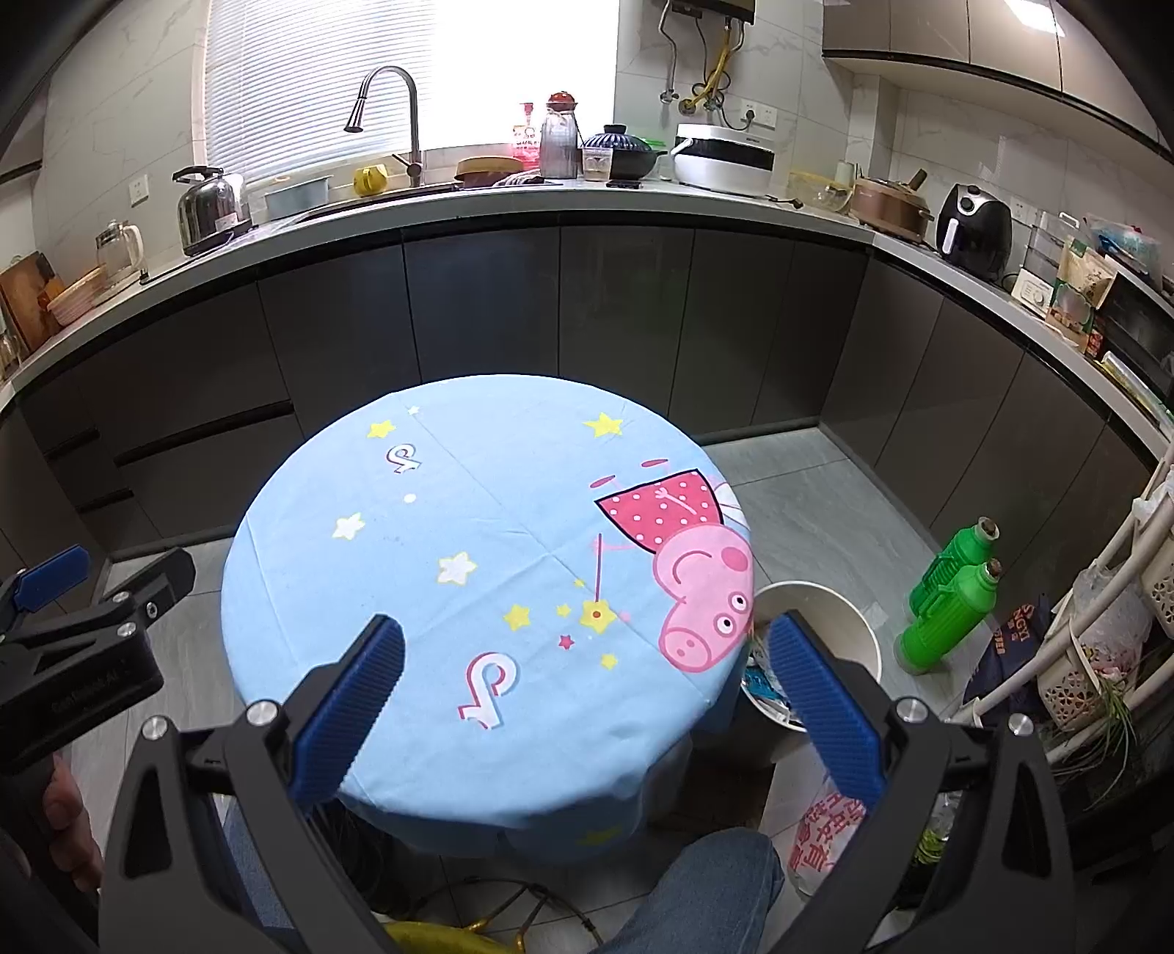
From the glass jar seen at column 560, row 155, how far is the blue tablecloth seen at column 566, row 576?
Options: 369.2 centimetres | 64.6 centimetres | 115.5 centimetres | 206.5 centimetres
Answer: 115.5 centimetres
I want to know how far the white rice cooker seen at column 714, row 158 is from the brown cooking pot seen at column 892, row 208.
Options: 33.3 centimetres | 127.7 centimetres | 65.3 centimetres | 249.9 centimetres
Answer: 65.3 centimetres
